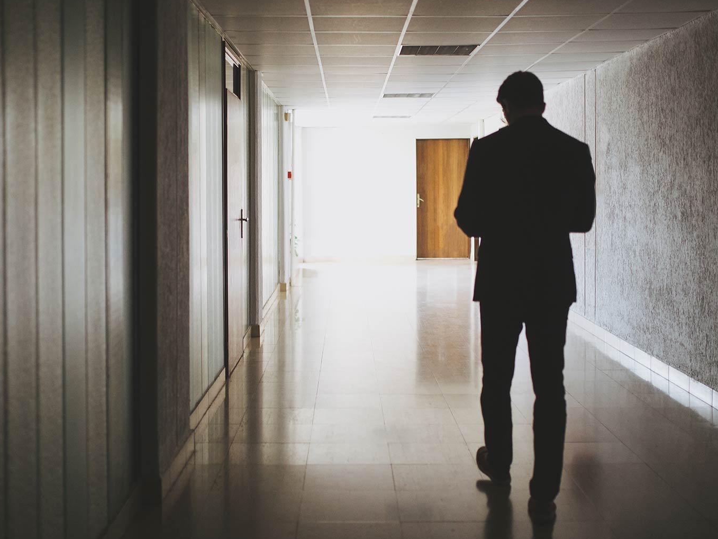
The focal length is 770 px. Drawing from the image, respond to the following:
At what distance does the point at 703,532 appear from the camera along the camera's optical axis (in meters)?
2.64

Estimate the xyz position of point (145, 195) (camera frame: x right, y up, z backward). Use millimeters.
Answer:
(-803, 279, -2880)

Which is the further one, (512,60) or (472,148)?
(512,60)

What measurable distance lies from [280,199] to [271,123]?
1197mm

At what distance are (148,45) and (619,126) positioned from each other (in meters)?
4.22

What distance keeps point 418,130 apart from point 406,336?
8134 mm

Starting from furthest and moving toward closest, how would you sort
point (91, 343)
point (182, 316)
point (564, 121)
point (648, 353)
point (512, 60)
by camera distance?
point (564, 121) → point (512, 60) → point (648, 353) → point (182, 316) → point (91, 343)

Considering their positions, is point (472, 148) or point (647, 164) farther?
point (647, 164)

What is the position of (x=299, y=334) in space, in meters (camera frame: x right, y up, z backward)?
(-0.52, -0.57, -6.72)

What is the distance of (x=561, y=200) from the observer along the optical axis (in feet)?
8.80

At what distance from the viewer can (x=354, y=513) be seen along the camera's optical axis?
2798 mm

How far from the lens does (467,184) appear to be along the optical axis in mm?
2822

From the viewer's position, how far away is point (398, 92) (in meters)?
8.94

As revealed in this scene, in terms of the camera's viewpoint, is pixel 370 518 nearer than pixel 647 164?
Yes

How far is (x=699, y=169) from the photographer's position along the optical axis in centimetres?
463

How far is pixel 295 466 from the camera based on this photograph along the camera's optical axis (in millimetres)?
3311

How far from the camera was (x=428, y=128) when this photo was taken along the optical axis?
14.1 meters

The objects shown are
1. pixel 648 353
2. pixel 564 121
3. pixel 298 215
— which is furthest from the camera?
pixel 298 215

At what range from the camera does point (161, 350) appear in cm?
298

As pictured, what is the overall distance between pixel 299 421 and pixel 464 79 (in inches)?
188

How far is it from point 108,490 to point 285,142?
321 inches

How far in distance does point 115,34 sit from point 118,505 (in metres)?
1.61

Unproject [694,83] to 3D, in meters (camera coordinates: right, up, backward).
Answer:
(2.04, 1.13, -4.67)
